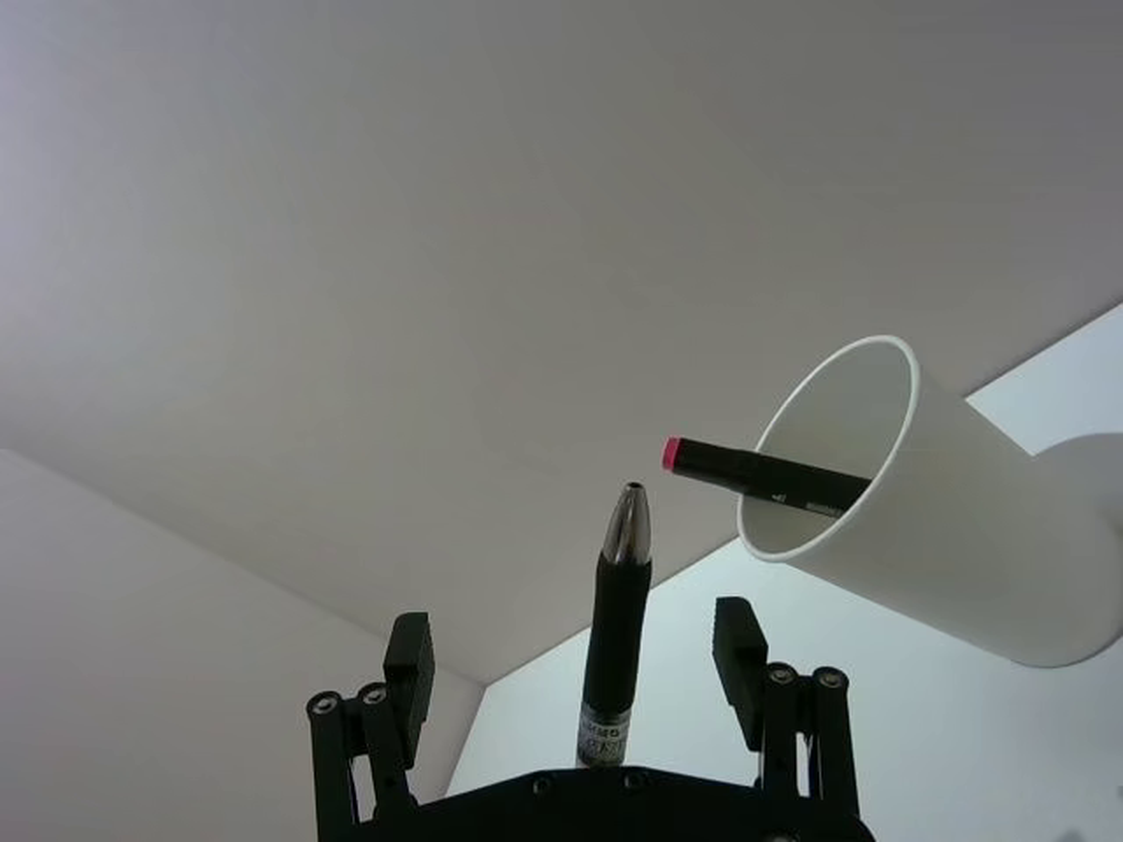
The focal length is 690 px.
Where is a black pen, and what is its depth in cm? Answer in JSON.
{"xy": [625, 556], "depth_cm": 14.3}
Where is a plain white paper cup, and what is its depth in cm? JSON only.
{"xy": [965, 539], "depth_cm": 20.7}
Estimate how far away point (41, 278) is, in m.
0.506
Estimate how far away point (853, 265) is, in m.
0.327
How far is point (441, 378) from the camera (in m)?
0.475
